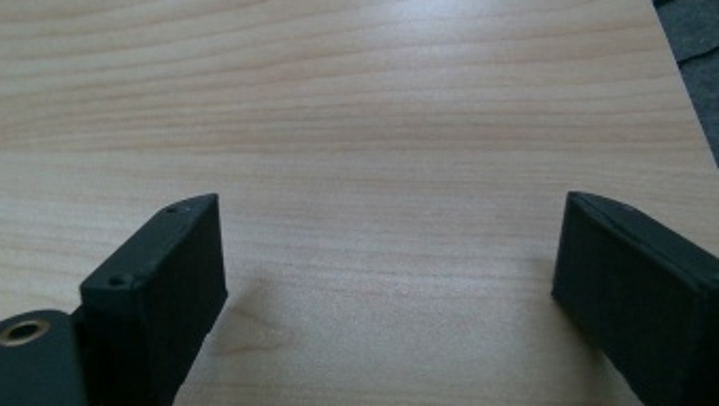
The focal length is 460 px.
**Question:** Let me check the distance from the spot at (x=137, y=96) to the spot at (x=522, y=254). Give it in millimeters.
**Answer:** approx 121 mm

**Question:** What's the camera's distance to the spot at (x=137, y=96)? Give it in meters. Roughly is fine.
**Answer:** 0.14 m, roughly.

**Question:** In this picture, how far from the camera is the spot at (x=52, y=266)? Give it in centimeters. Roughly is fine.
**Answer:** Somewhere near 12 cm.

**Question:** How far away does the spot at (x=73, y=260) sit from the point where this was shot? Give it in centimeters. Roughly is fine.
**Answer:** I'd estimate 12 cm.

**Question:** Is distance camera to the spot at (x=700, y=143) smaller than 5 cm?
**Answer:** no

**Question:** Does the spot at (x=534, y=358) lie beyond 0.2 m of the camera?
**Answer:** no

